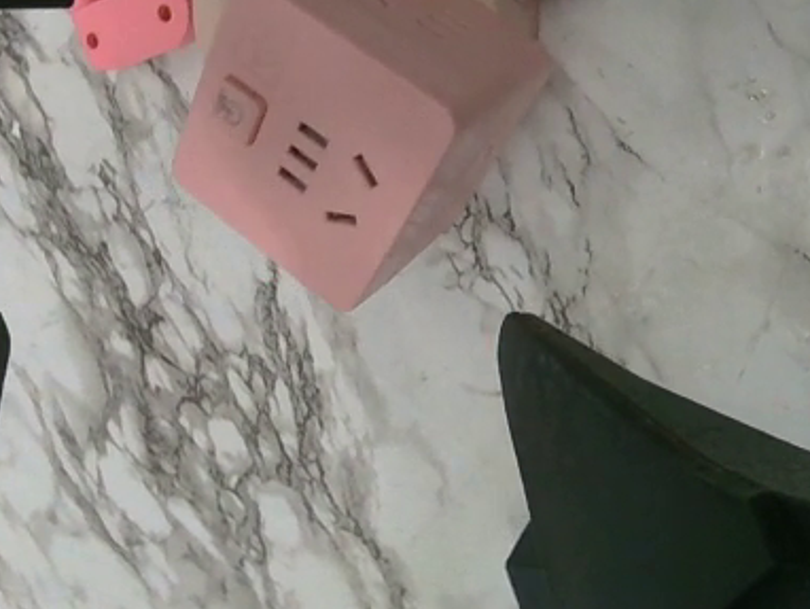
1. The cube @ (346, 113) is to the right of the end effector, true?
Yes.
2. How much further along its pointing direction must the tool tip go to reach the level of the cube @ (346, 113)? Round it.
5 centimetres.
